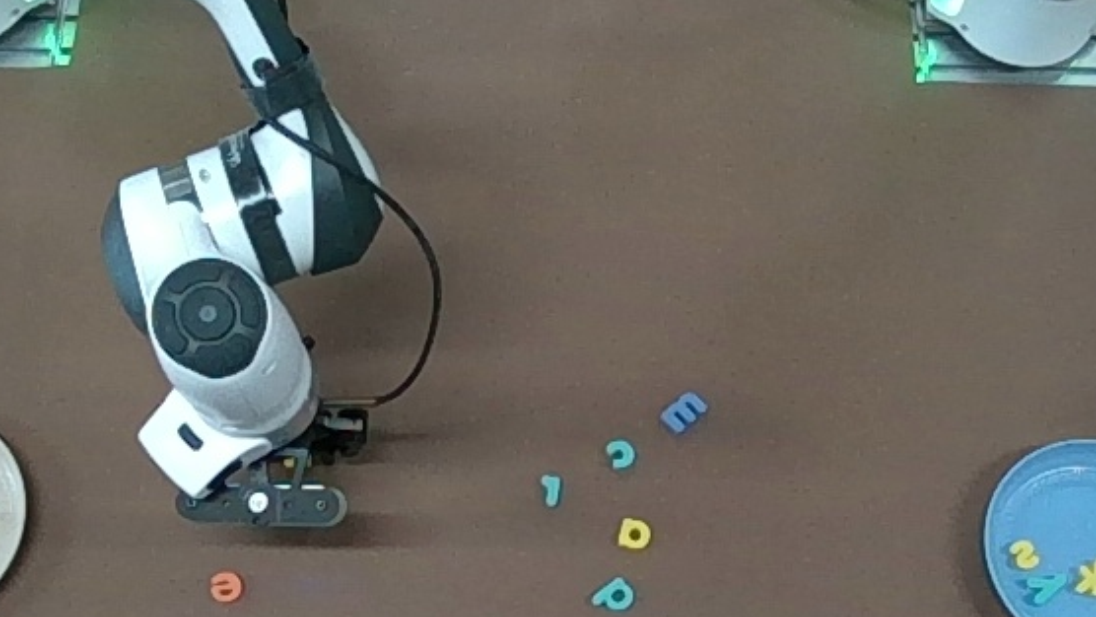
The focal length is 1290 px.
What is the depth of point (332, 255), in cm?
84.7
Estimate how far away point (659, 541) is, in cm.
110.5
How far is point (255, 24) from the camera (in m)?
0.771
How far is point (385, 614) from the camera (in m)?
1.085
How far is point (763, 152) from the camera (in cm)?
123.1
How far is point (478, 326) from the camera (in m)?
1.174
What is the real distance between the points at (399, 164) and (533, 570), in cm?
42.0
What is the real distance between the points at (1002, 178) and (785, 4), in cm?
27.7
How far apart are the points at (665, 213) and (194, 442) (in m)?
0.535
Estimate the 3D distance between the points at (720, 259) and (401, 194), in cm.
30.6
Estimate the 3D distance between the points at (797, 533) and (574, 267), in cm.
31.8
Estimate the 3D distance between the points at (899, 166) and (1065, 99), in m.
0.185
